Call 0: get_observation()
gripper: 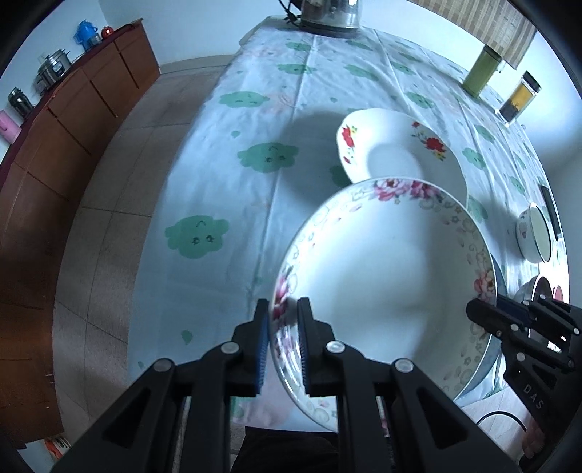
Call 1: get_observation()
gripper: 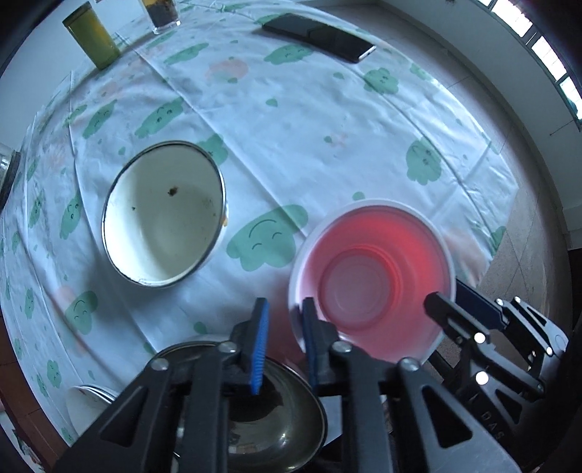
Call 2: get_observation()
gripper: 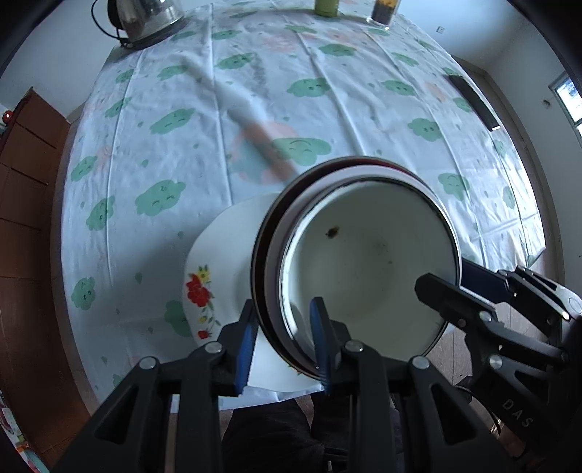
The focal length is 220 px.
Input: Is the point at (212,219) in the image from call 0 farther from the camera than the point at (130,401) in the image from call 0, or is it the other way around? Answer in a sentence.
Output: In terms of distance to the camera, between the point at (212,219) in the image from call 0 and the point at (130,401) in the image from call 0 the larger belongs to the point at (212,219) in the image from call 0.
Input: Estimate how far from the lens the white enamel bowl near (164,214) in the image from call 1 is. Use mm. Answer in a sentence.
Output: The camera depth at the white enamel bowl near (164,214) in the image from call 1 is 179 mm.
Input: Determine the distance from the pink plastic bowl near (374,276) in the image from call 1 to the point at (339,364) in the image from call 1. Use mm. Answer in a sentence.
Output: Going straight from the pink plastic bowl near (374,276) in the image from call 1 to the point at (339,364) in the image from call 1 covers 102 mm.
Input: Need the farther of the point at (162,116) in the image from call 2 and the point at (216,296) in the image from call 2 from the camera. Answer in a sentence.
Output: For the point at (162,116) in the image from call 2 versus the point at (216,296) in the image from call 2, the deeper object is the point at (162,116) in the image from call 2.
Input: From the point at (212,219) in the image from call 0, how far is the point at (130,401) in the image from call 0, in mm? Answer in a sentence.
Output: Taking depth into account, the point at (212,219) in the image from call 0 and the point at (130,401) in the image from call 0 are 188 mm apart.
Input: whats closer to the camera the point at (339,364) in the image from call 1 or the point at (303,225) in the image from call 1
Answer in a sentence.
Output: Of the point at (303,225) in the image from call 1 and the point at (339,364) in the image from call 1, the one nearer the lens is the point at (339,364) in the image from call 1.
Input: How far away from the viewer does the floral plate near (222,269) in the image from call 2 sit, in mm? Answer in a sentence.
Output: The floral plate near (222,269) in the image from call 2 lies at roughly 199 mm from the camera.
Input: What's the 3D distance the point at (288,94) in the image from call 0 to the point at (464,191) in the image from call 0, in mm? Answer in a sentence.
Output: A string stretched from the point at (288,94) in the image from call 0 to the point at (464,191) in the image from call 0 would measure 273 mm.
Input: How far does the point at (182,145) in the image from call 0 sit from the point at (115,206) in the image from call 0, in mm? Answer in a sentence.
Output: The point at (115,206) in the image from call 0 and the point at (182,145) in the image from call 0 are 1288 mm apart.
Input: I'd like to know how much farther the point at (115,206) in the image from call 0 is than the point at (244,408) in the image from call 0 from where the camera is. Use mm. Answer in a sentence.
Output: Compared with the point at (244,408) in the image from call 0, the point at (115,206) in the image from call 0 is farther from the lens by 936 mm.
